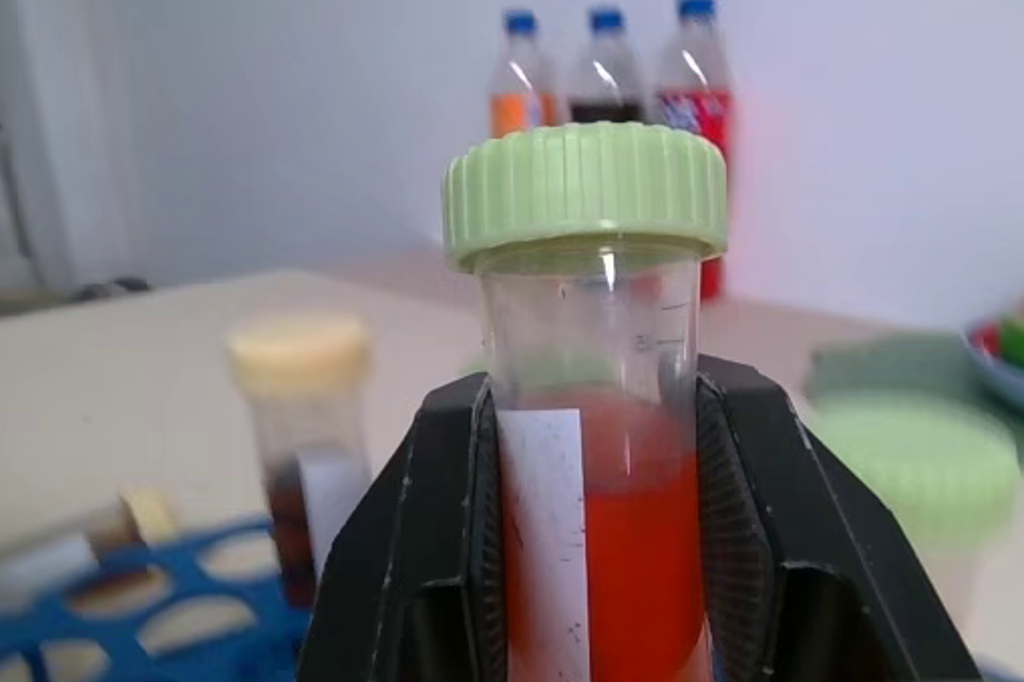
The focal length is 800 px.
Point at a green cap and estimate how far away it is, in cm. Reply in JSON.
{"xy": [602, 178], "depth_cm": 7.5}
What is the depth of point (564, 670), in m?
0.084
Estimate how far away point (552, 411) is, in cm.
8.2
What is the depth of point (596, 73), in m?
0.698
